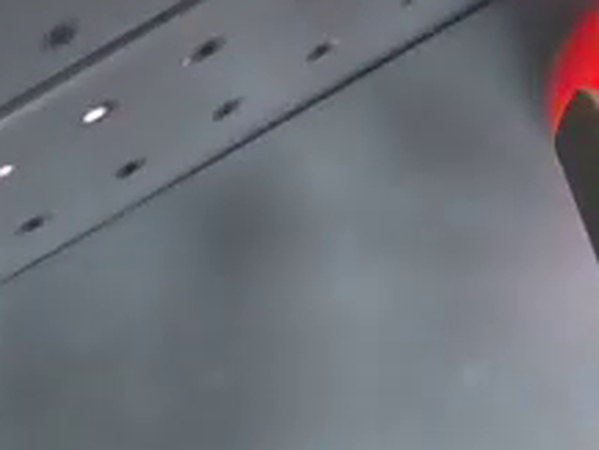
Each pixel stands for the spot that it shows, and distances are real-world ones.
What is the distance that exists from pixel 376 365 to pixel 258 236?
3.7cm

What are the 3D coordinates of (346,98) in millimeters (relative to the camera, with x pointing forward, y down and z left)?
(213, -30, -10)

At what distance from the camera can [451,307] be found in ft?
0.626

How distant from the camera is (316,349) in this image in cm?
18.8

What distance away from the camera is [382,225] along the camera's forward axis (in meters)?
0.199

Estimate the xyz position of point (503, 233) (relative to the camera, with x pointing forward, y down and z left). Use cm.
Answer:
(19.7, 0.1, -4.1)

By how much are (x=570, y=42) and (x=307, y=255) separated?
78mm

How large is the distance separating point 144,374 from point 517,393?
7.3 centimetres

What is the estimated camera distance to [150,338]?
192 millimetres

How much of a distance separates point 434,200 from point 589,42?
47 mm

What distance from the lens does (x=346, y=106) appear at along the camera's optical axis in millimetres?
212

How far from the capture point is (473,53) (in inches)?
8.48

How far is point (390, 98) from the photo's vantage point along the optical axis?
8.32 inches

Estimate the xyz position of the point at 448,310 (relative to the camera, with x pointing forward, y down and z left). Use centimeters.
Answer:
(19.1, 1.7, -2.9)

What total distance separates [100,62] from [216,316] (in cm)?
6.0

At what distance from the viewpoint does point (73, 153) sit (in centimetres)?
18.3

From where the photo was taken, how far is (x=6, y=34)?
0.489 ft

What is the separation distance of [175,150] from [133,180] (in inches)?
0.46
